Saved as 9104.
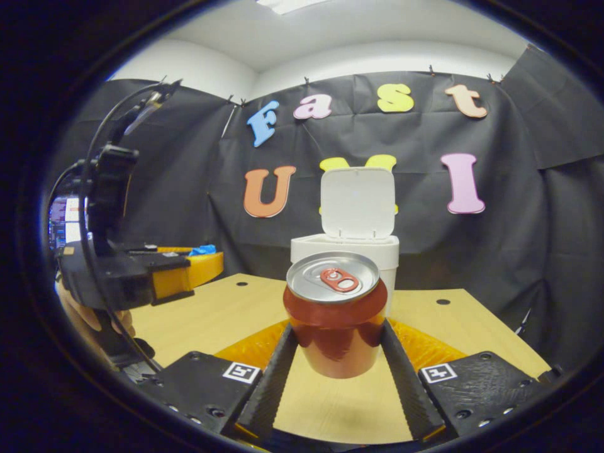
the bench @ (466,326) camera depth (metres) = 0.348
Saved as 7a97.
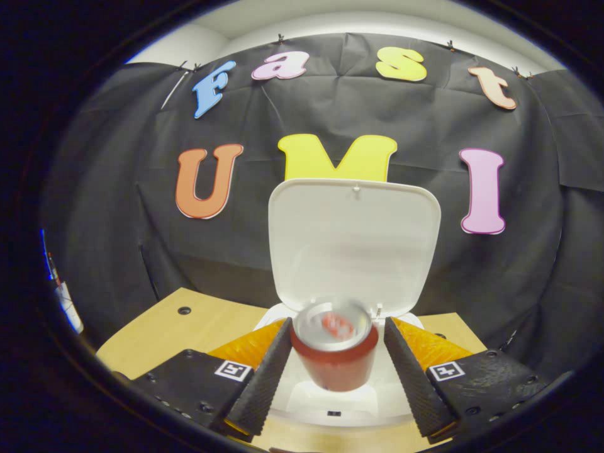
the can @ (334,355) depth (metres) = 0.099
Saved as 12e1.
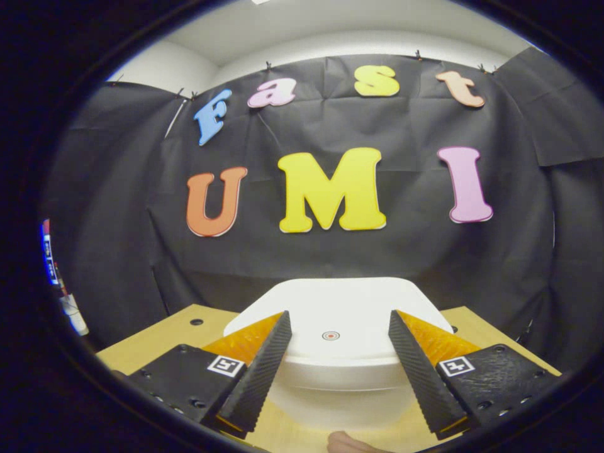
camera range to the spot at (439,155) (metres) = 0.515
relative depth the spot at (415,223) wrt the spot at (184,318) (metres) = -0.087
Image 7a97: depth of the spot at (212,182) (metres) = 0.659
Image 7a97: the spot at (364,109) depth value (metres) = 0.501
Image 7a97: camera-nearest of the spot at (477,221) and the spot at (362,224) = spot at (362,224)
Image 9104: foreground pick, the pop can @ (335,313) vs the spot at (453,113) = pop can @ (335,313)
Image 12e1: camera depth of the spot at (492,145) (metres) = 0.417
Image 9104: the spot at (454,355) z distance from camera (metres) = 0.056
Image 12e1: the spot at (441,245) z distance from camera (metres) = 0.511
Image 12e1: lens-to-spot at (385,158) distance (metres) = 0.585
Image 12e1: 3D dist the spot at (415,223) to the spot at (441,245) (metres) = 0.121
